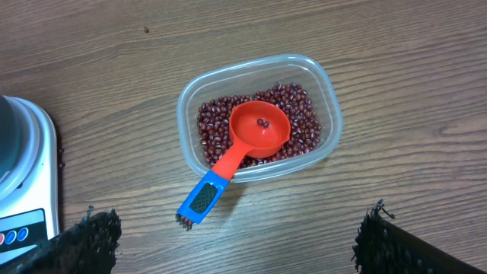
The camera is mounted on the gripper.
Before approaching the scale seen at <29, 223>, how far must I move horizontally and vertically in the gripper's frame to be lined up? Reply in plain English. The alignment correction needed for the scale seen at <29, 223> in the tool frame is 250 millimetres to the left and 141 millimetres down.
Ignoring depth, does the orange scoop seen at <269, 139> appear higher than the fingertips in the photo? Yes.
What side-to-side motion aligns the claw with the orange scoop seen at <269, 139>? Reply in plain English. The arm's lateral step to align the jaws with the orange scoop seen at <269, 139> is 31 millimetres to the right.
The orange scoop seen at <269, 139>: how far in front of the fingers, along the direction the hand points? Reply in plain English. Looking down the gripper's axis, the fingertips are behind the orange scoop seen at <269, 139> by 179 millimetres.
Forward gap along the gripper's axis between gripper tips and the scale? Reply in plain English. Along the gripper's pointing direction, the scale lies ahead of the fingertips by 145 millimetres.
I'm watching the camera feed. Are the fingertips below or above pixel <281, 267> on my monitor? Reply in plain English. The fingertips appear above pixel <281, 267> in the shot.
